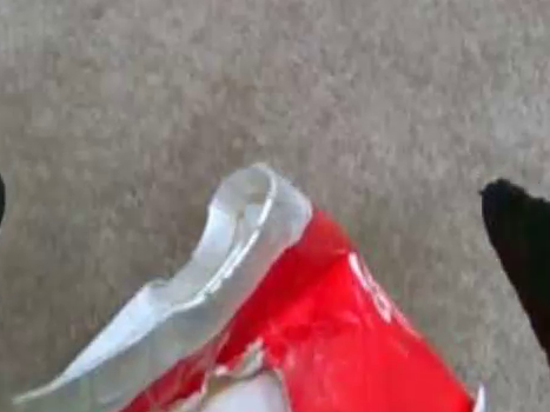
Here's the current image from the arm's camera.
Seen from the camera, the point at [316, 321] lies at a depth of 172 millimeters.
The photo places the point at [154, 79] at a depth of 229 millimeters.
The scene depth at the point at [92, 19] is 234 millimeters.
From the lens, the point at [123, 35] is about 235 millimeters away.
